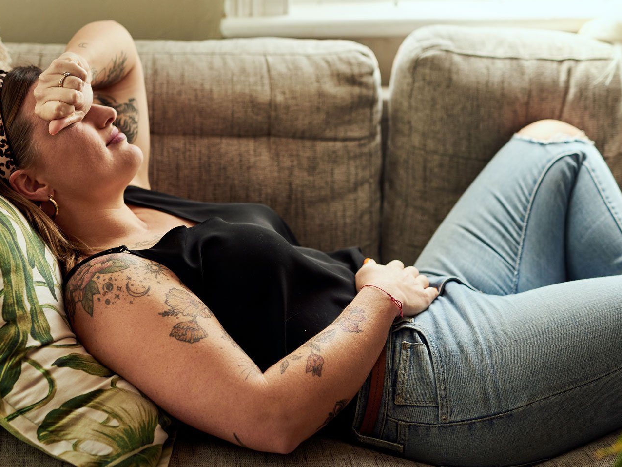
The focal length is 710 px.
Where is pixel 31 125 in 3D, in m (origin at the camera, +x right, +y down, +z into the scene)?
(-0.47, -0.18, 1.20)

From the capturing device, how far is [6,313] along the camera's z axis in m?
0.98

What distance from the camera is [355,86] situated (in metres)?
1.59

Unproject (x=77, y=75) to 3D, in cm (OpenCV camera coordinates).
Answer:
(-40, -27, 122)

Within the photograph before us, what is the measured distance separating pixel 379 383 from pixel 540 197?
567 millimetres

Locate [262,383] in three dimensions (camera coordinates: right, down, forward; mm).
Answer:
(-67, 208, 994)

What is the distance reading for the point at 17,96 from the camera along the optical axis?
1222 millimetres

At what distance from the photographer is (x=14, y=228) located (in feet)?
3.50

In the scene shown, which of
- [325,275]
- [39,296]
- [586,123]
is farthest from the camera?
[586,123]

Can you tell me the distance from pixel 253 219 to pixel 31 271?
448mm

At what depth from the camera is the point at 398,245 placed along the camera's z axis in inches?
66.6

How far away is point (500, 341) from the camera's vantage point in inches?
46.0

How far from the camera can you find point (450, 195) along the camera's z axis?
65.0 inches

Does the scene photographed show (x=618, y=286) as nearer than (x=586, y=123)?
Yes

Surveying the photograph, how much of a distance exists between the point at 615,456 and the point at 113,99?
1136 mm

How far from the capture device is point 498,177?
4.95ft

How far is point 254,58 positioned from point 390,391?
2.74ft

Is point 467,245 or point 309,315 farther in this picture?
point 467,245

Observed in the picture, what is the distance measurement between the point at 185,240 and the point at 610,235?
2.74ft

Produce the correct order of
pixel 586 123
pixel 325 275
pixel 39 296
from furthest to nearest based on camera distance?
pixel 586 123
pixel 325 275
pixel 39 296

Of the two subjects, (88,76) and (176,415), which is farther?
(88,76)

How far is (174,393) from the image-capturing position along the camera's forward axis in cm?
100

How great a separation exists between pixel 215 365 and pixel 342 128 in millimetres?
765
